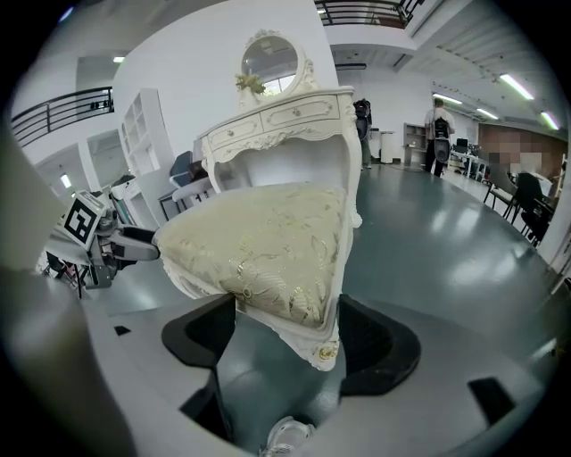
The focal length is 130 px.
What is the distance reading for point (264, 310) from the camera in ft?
0.263

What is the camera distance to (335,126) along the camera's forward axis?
1.695 feet

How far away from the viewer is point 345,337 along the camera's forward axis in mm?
66

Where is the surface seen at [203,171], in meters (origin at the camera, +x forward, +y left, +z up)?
(1.085, 0.767, 0.543)

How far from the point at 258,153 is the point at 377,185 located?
1.338 m

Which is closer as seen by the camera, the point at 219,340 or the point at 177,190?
the point at 219,340

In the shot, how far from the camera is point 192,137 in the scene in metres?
1.113

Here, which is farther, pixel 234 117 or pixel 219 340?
pixel 234 117

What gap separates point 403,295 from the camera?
1.222 ft

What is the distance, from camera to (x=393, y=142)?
2.288 meters

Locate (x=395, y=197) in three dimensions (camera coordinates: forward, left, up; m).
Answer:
(1.008, -1.000, 0.293)

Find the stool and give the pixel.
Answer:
(268, 245)

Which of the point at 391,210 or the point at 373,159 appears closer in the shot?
the point at 391,210

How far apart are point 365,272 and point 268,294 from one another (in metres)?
0.565

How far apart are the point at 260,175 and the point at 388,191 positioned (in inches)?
50.74

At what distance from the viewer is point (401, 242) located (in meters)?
0.581

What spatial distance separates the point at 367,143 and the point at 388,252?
2.530 metres

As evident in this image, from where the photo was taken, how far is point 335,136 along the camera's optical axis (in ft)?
1.801
